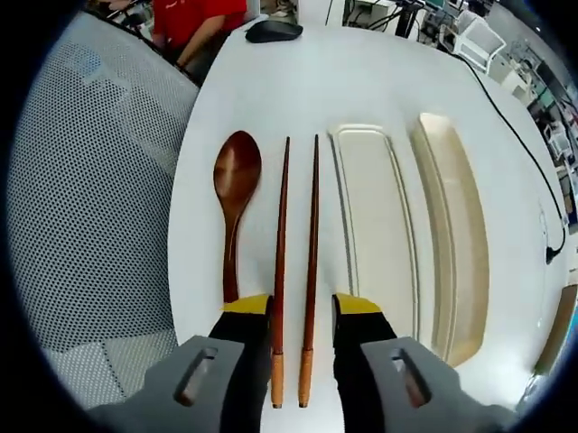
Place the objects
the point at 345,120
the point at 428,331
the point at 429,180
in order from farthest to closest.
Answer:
the point at 345,120
the point at 429,180
the point at 428,331

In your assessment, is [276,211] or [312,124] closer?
[276,211]

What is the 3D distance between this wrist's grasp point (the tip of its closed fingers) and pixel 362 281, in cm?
3.5

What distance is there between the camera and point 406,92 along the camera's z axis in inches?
7.16

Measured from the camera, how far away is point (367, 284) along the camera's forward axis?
4.87 inches

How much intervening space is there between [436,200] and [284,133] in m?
0.149

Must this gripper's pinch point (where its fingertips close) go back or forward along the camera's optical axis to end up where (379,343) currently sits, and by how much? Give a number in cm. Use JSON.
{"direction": "back", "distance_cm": 7.1}

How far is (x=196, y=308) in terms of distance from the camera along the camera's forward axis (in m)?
0.121

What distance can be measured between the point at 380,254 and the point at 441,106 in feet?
0.743

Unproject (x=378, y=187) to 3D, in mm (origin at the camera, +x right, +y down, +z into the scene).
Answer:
(65, -19, 144)

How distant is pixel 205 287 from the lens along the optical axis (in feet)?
0.414

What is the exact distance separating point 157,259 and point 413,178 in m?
0.250

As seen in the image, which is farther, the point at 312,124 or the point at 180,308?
the point at 312,124

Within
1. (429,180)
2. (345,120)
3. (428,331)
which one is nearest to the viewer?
(428,331)

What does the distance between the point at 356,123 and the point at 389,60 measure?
184mm

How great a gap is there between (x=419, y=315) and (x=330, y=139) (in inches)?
6.63

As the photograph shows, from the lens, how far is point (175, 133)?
0.566ft

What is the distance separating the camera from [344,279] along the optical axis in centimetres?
12.6

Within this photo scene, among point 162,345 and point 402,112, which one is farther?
point 402,112

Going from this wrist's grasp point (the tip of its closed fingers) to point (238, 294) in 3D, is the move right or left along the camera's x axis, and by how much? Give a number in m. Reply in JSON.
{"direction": "left", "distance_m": 0.054}

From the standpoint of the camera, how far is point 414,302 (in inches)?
4.60

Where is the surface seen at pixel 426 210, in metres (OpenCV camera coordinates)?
(0.109, 0.000, 0.137)

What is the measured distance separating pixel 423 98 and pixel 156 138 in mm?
324

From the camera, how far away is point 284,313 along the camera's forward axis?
0.120m

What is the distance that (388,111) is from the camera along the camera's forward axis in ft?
0.558

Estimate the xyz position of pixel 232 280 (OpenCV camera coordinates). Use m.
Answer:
(-0.046, 0.049, 0.122)

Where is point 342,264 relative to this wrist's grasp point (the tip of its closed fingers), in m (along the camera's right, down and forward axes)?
(0.020, -0.017, 0.001)
